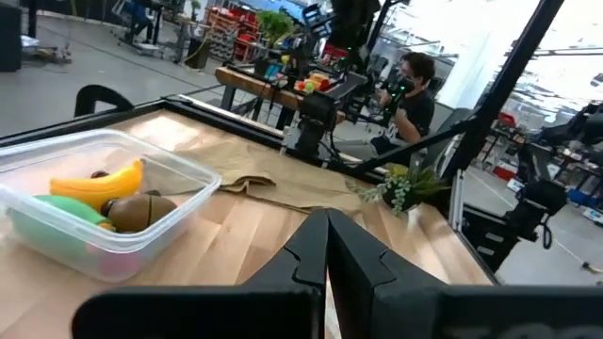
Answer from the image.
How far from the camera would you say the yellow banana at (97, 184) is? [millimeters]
Around 323 mm.
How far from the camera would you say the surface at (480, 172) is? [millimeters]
Around 4686 mm.
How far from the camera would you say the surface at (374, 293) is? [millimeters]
Around 58 mm.
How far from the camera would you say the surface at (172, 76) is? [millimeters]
Around 4403 mm.
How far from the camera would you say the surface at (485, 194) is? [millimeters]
Around 3876 mm.
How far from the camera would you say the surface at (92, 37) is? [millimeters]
Around 4711 mm.
